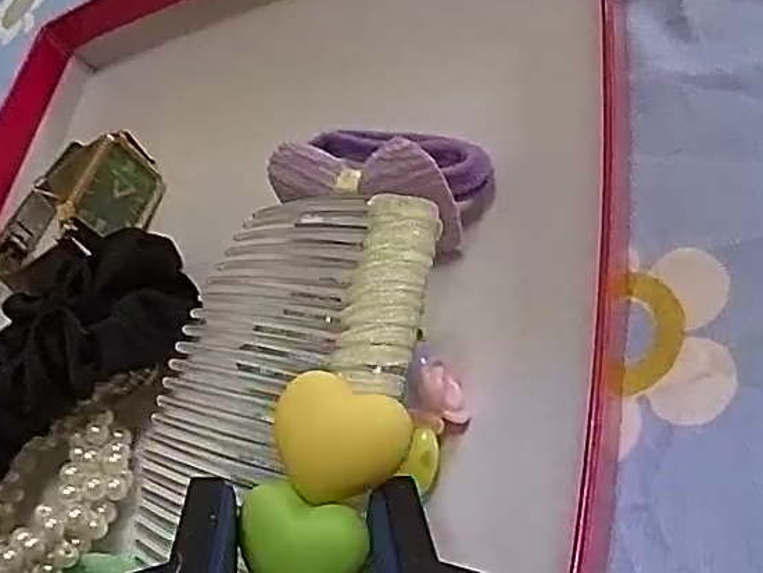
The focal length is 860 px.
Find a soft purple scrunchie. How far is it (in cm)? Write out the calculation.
Position in the image: (448, 172)
Endpoints: (292, 141), (481, 208)
Apparent size = √((481 − 292)² + (208 − 141)²) = 201 px
Real size ≈ 4.4 cm
Distance from the camera = focal length × real size ÷ apparent size = 860 × 4.4 ÷ 201 = 18.8 cm
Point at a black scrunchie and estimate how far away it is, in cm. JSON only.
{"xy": [117, 303], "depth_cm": 20.8}
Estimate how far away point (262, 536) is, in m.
0.119
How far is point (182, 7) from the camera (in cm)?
28.2
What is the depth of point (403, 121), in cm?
20.6
